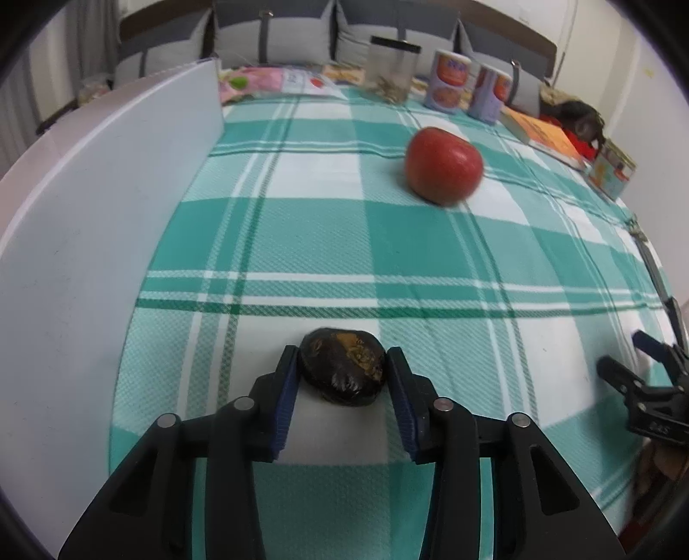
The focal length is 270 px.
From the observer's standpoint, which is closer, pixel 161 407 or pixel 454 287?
pixel 161 407

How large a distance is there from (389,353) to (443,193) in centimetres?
13.8

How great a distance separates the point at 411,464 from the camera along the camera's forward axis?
0.100 m

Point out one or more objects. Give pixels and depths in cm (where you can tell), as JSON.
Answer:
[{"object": "white board", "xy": [107, 206]}, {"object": "green-and-white checked cloth", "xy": [302, 224], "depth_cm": 17.8}, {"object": "red apple", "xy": [443, 165], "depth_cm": 17.0}]

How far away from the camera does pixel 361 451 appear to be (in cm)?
10.4

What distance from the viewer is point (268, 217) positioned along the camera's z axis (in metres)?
0.180

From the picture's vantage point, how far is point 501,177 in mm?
256

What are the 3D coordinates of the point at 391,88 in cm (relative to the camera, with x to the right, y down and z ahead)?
(8.3, -32.2, 34.4)

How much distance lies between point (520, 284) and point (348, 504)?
18.1cm

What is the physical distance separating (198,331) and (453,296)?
0.151 meters

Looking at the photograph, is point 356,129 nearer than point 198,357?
No

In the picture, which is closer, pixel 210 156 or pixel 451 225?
pixel 451 225

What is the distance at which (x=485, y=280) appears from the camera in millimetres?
164

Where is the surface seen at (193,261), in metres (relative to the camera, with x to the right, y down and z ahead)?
(-0.096, -0.015, 0.154)

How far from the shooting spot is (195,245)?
0.162 metres

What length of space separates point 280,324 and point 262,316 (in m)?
0.011

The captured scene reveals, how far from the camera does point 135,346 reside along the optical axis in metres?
0.118

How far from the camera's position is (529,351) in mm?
136
